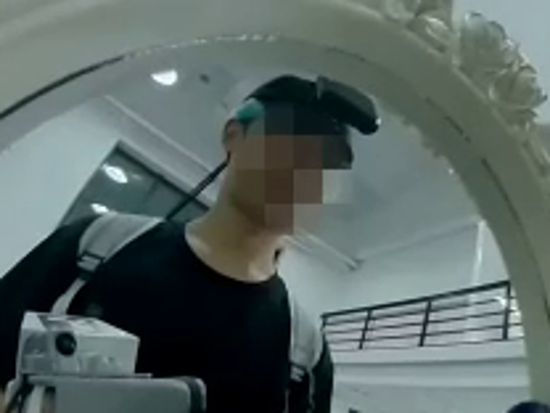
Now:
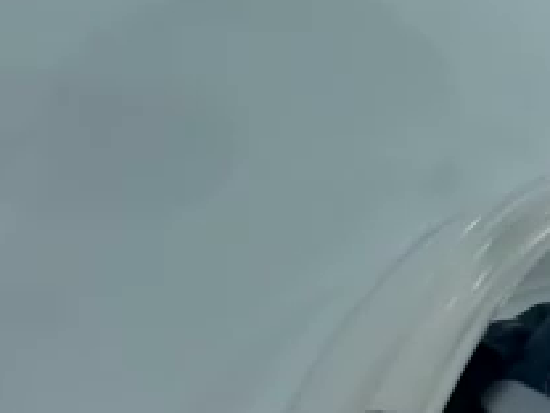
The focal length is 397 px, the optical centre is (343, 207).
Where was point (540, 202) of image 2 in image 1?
out of view
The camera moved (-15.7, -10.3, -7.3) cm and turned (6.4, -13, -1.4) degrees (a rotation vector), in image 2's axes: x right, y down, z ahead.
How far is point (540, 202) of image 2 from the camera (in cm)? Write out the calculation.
Match in image 1: out of view, so can't triangulate
Depth by eye: about 26.4 cm
